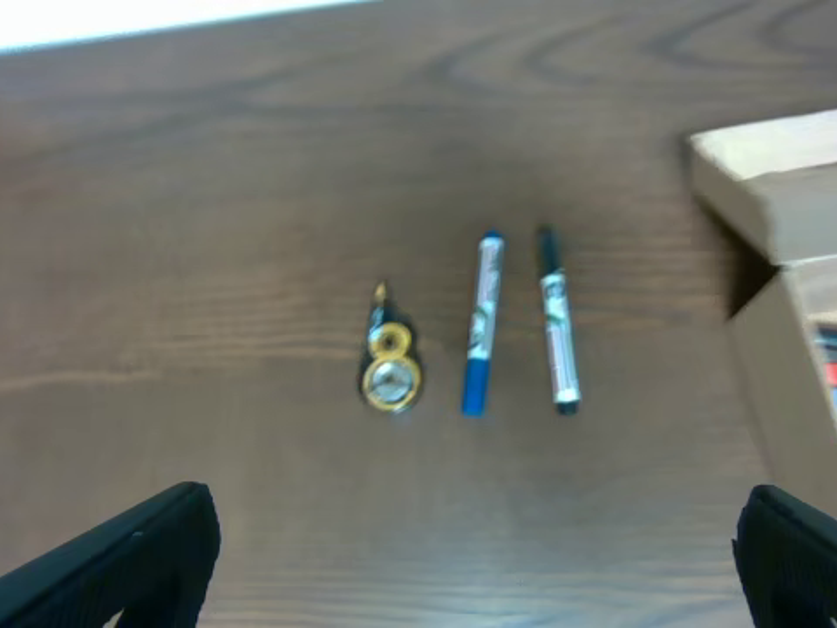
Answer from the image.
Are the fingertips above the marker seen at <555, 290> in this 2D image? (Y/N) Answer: N.
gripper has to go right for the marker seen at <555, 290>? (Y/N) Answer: Y.
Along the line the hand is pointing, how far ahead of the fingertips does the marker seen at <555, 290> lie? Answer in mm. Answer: Approximately 304 millimeters.
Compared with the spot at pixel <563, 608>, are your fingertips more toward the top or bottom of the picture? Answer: Top.
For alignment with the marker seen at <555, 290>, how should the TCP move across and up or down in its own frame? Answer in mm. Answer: Right by 60 millimeters, down by 91 millimeters.
